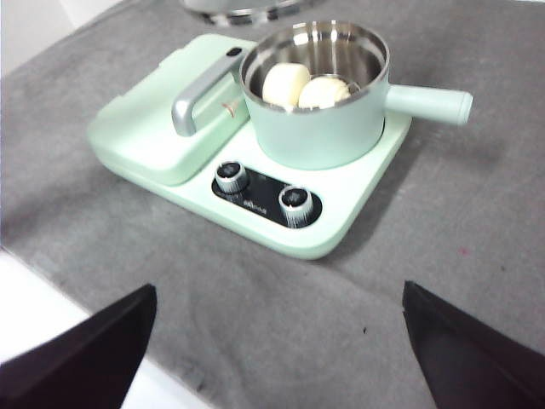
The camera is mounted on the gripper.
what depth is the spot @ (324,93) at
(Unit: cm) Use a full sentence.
From the viewpoint of this photo, the spot @ (324,93) is 40.2 cm away.
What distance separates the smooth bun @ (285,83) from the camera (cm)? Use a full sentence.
The camera is separated from the smooth bun @ (285,83) by 41.9 cm.
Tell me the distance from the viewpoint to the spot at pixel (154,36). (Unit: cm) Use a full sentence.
Looking through the camera, the spot at pixel (154,36) is about 81.7 cm away.
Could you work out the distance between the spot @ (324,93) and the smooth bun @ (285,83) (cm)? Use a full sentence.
The distance of the spot @ (324,93) from the smooth bun @ (285,83) is about 4.6 cm.
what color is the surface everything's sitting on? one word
Gray
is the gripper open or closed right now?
The gripper is open.
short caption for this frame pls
Mint-green cooker with pot of cream-colored pieces
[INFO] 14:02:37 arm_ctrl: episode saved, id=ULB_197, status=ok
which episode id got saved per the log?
ULB_197
